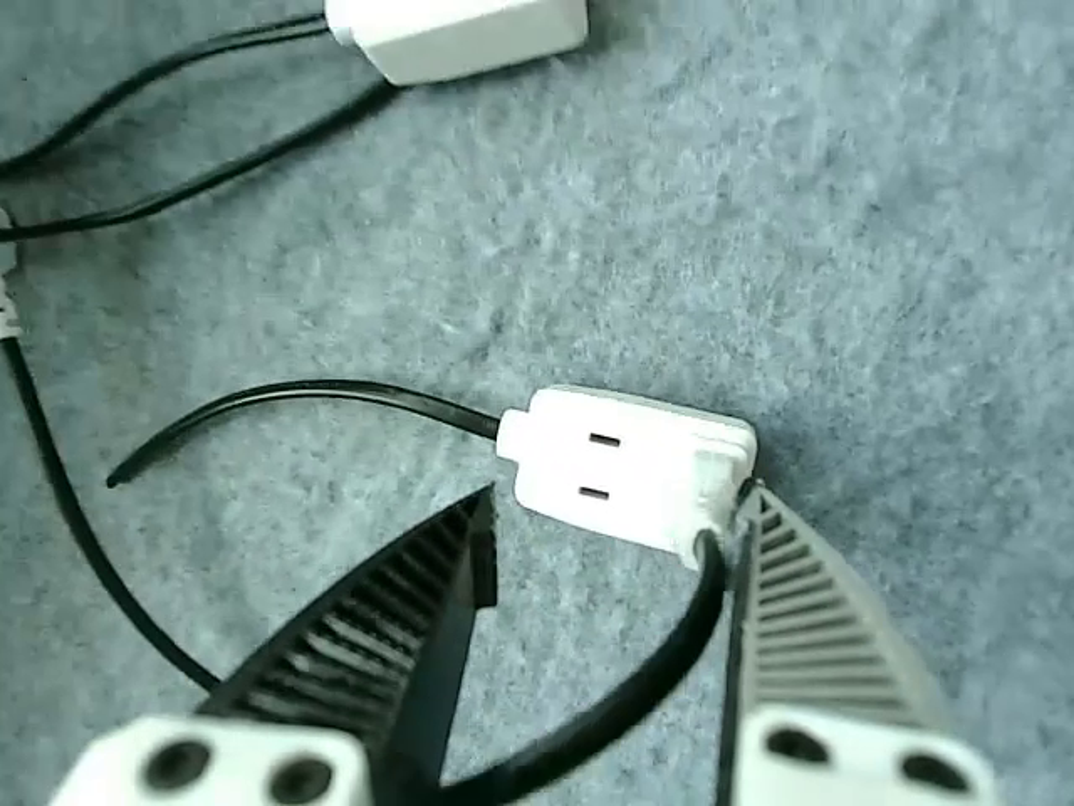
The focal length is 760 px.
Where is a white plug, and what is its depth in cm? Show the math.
Pixel: (631, 469)
Edges: (596, 531), (643, 398)
Apparent size = √((643 − 596)² + (531 − 398)²) = 141 px
True size ≈ 3.1 cm
Depth = focal length × true size ÷ apparent size = 760 × 3.1 ÷ 141 = 16.7 cm
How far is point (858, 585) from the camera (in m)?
0.103
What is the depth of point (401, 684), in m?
0.087
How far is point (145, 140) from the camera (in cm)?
20.6
